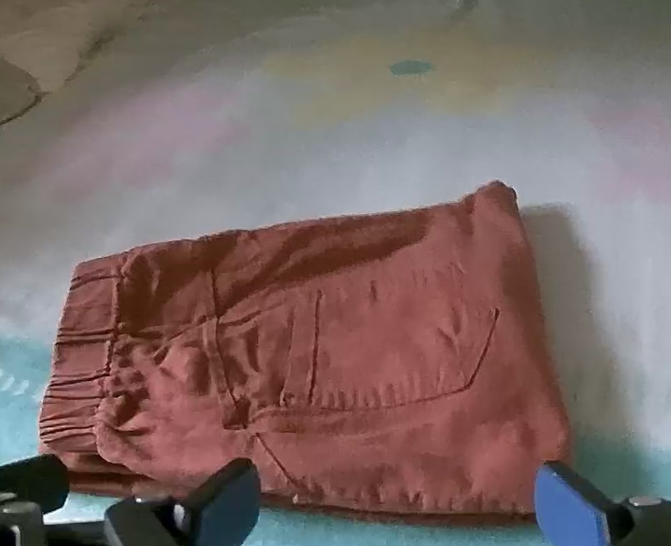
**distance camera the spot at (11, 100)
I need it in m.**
0.813 metres

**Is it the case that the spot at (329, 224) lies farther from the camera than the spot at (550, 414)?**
yep

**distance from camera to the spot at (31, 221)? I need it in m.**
0.581 metres

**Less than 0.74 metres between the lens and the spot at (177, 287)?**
yep

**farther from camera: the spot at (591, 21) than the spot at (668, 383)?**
yep

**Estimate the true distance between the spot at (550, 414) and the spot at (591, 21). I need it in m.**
0.642 metres

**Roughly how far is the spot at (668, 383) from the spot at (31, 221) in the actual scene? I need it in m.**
0.588 metres

